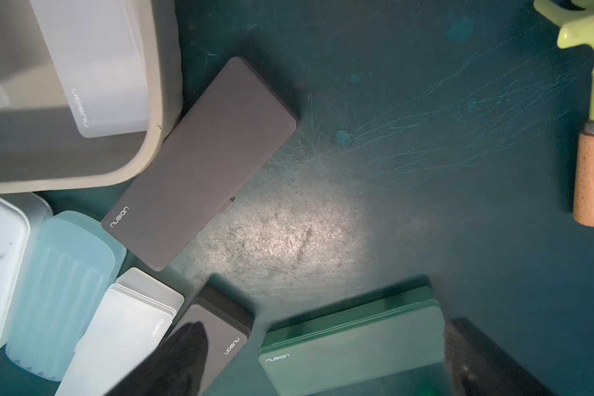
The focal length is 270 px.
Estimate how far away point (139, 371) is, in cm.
7.0
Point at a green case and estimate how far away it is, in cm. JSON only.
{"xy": [380, 338], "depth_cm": 27.6}
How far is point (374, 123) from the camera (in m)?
0.230
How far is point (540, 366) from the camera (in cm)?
30.8
